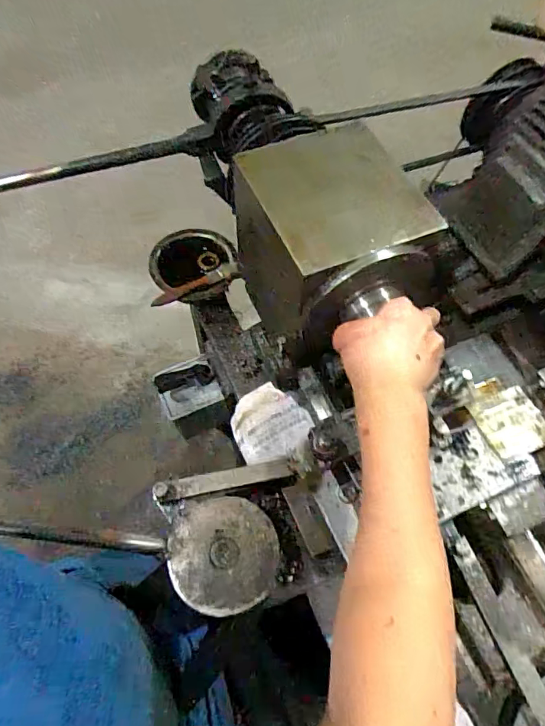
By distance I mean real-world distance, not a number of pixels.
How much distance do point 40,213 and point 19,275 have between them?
24.1 cm

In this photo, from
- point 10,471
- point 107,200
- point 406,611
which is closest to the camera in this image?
point 406,611

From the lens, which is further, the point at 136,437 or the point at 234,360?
the point at 136,437

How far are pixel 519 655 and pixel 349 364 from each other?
11.58 inches

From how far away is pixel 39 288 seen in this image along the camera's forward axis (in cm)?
167.5

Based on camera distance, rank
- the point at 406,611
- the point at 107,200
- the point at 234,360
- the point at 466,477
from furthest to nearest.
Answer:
1. the point at 107,200
2. the point at 234,360
3. the point at 466,477
4. the point at 406,611

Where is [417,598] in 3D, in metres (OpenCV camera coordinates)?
(0.077, 0.126, 0.253)

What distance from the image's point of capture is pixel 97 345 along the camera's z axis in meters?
1.545

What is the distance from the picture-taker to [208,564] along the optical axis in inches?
16.77

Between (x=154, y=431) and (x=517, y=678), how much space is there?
1183 millimetres

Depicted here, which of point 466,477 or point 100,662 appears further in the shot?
point 466,477

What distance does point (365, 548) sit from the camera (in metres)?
0.282

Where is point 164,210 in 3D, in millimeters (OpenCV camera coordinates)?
(-358, -507, 1572)

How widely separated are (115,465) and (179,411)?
2.492 ft

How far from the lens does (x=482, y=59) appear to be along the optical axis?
103.3cm

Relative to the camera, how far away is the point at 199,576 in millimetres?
421

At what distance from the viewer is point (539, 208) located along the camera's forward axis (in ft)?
1.813

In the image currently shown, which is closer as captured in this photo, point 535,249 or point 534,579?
point 534,579

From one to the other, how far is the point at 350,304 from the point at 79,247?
56.62 inches

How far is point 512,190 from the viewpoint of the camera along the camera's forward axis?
1.846 feet

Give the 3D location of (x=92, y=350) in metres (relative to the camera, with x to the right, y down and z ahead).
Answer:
(-0.583, -0.041, 1.535)

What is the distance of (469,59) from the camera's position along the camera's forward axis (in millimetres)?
1048
